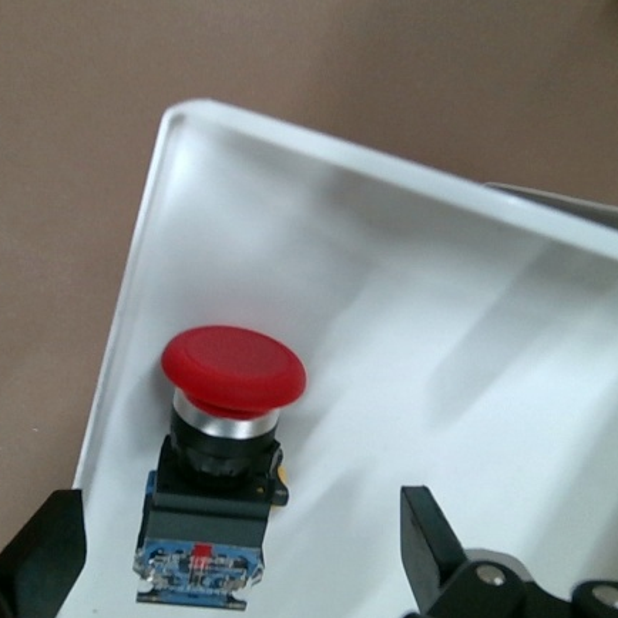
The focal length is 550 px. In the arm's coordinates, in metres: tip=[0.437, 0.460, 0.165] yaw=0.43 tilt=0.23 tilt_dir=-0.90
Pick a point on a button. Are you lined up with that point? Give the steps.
Button: at (218, 453)
Going straight down, the gripper lands at: (241, 444)
Error right in the picture ≈ -0.008 m
Error up in the picture ≈ -0.004 m
Picture right, in the arm's axes = (cos(yaw), sin(yaw)) = (cos(0.43), sin(0.43)) = (0.909, 0.417)
Picture up, in the arm's axes = (-sin(yaw), cos(yaw)) = (-0.417, 0.909)
Move = error right * picture right + error up * picture up = -0.008 * (0.909, 0.417) + (-0.004) * (-0.417, 0.909) = (-0.006, -0.007) m
Goal = tip + move = (0.437, 0.460) + (-0.006, -0.007) = (0.431, 0.453) m
Distance to move = sqrt((-0.006)^2 + (-0.007)^2) = 0.009 m
Lined up (within 0.02 m)? 0.009 < 0.02, so yes
